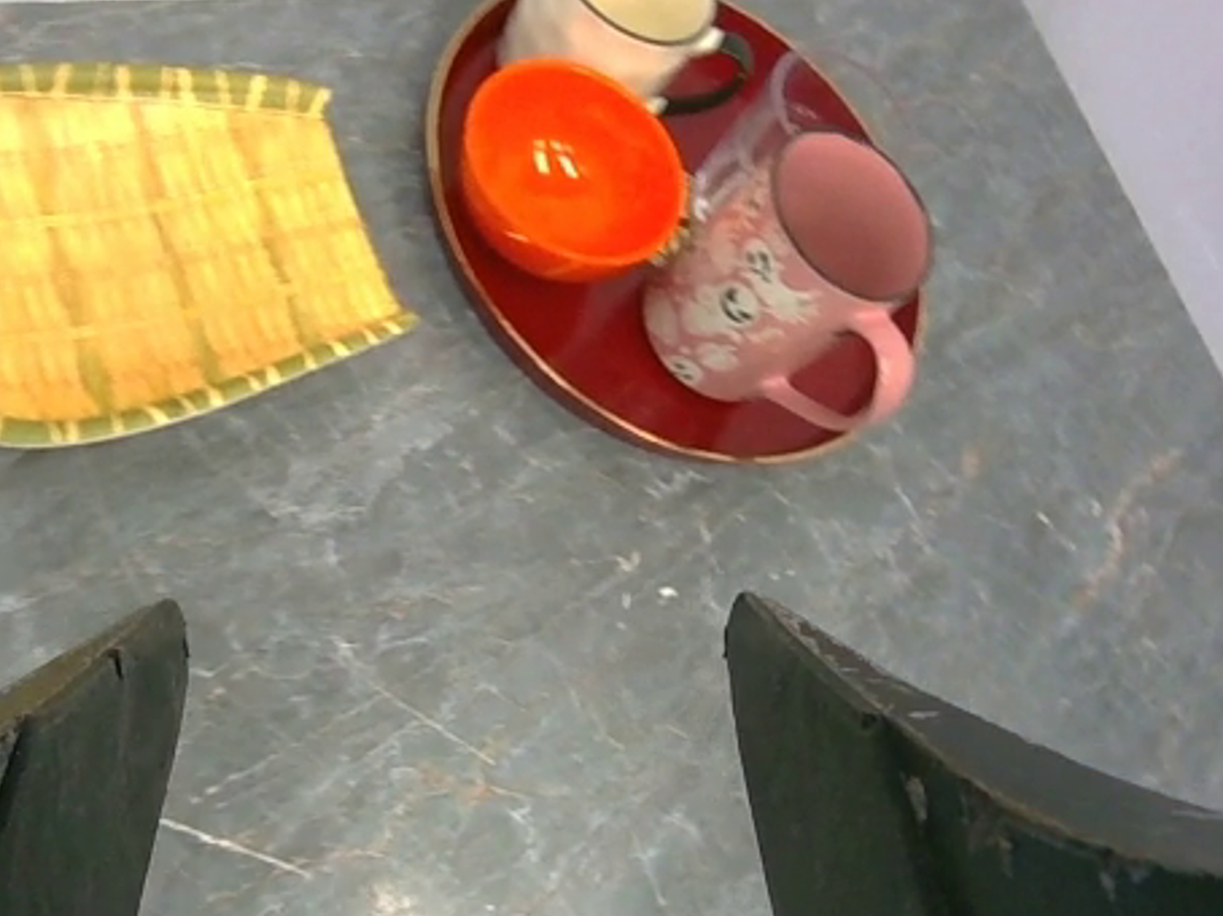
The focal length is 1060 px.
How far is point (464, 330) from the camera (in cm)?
51.3
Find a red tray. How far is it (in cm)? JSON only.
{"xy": [575, 335], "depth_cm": 52.7}
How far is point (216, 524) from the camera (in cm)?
43.8
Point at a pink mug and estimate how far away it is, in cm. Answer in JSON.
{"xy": [804, 257], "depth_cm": 44.0}
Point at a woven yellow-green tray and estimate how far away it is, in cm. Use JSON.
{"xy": [95, 249], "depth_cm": 45.0}
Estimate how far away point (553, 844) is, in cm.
44.5
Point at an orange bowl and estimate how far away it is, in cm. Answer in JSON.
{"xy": [569, 168], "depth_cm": 52.2}
